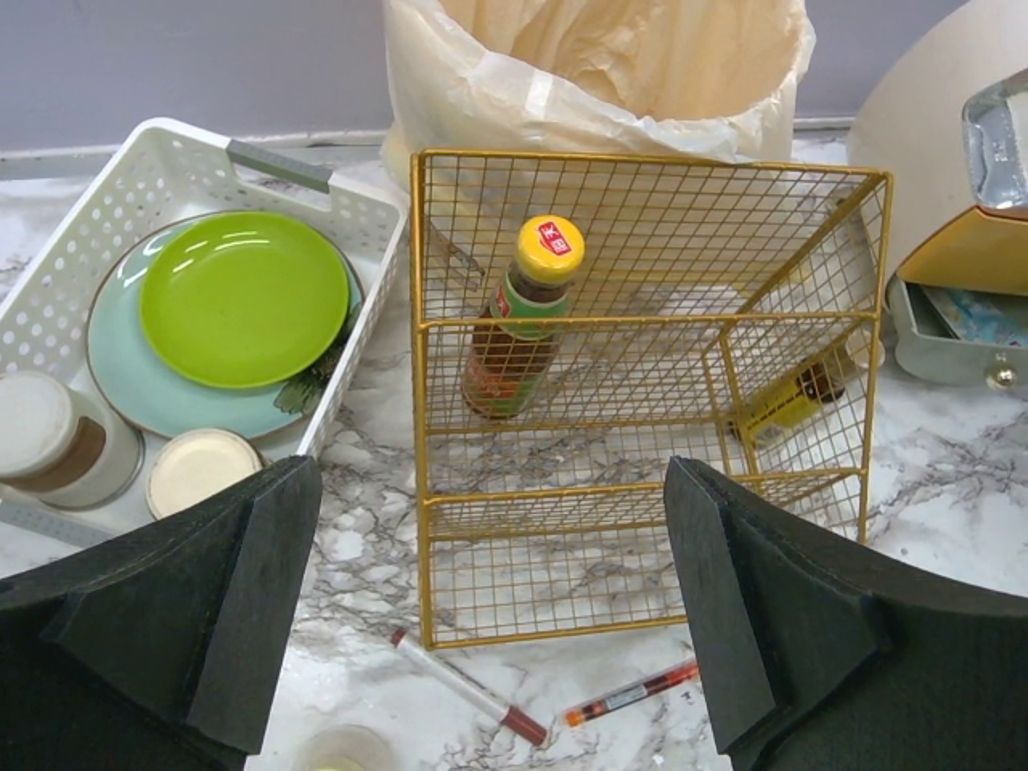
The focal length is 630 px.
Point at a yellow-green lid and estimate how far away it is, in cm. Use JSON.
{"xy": [551, 244], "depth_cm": 29.9}
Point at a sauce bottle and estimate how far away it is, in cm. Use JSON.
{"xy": [508, 357], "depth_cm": 33.8}
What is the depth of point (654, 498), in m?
0.467
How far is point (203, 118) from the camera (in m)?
0.549
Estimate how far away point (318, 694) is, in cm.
41.5
